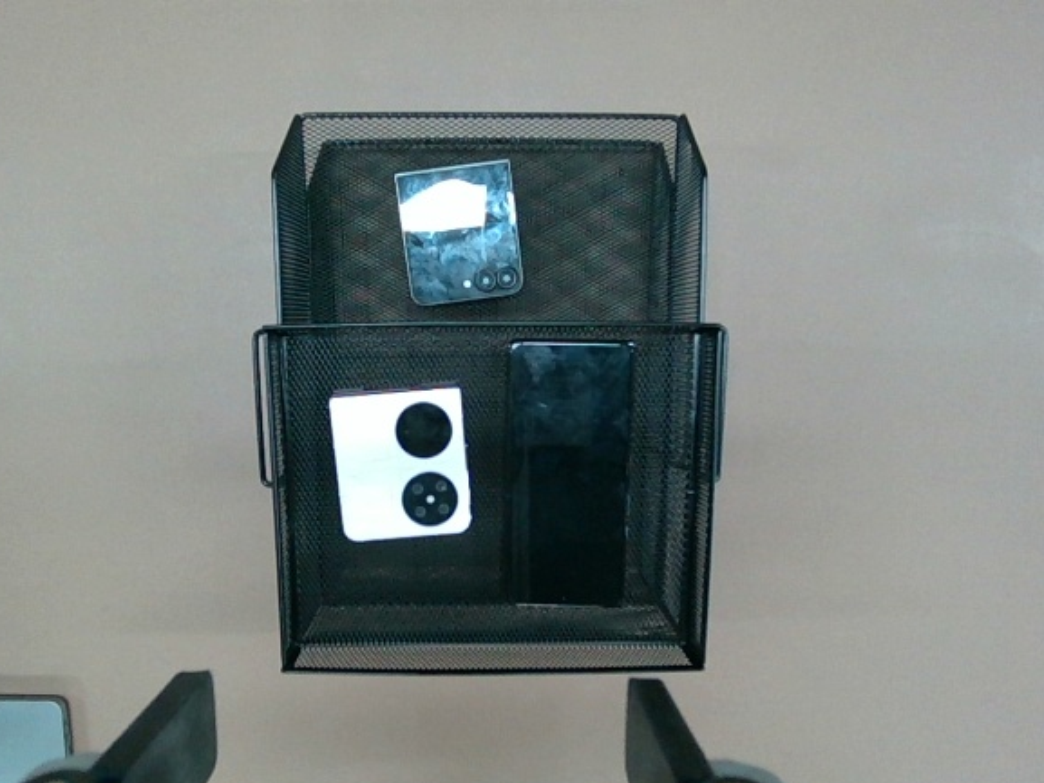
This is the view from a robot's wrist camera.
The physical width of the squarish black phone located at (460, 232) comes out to 73 millimeters.
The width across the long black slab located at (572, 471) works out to 67 millimeters.
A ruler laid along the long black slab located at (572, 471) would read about 153 millimeters.
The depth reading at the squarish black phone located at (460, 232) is 438 millimeters.
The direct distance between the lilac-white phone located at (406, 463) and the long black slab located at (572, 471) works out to 96 millimeters.
